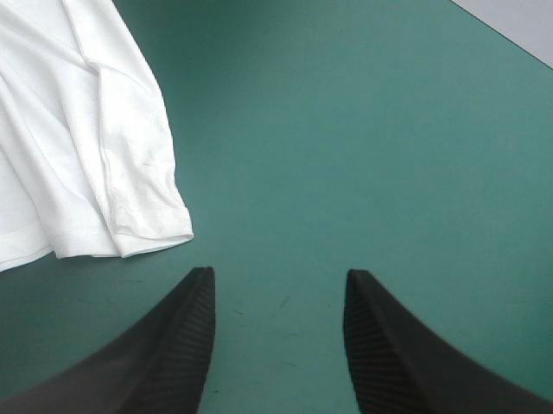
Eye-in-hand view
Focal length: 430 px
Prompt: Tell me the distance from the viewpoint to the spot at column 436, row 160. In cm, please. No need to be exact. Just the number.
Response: 43

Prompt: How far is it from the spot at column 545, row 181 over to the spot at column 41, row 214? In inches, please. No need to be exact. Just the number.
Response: 19

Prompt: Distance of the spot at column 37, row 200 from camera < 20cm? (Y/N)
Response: N

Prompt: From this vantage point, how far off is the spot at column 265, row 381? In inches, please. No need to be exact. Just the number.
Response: 13

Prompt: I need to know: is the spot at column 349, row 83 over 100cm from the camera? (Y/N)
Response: N

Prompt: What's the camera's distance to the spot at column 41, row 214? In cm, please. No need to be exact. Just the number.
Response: 31

